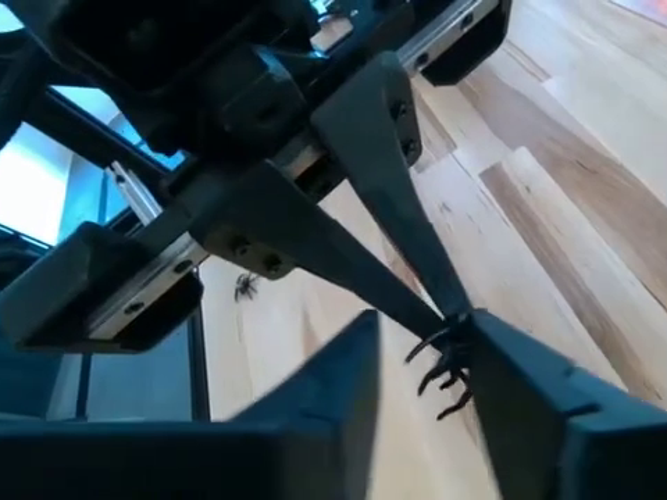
the point at (x=402, y=293) z distance from camera:
118mm
depth reading for the point at (x=651, y=247):
268mm
range to the point at (x=100, y=347):
149mm
dist the point at (x=600, y=300) to the point at (x=634, y=154):
115mm
closest between the point at (x=634, y=154) and the point at (x=560, y=89):
The point at (x=634, y=154)
